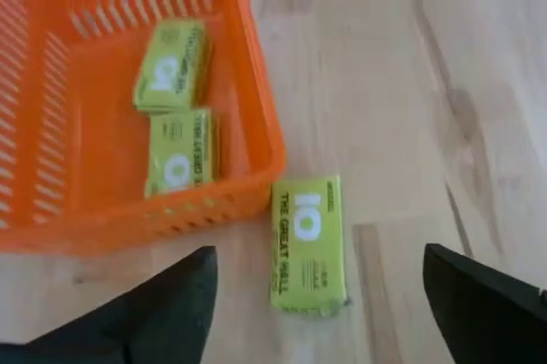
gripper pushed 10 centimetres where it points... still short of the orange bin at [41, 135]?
no
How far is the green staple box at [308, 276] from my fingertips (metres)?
0.031 metres
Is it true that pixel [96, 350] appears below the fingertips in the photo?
yes
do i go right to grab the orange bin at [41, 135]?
no
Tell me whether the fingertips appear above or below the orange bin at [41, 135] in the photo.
below
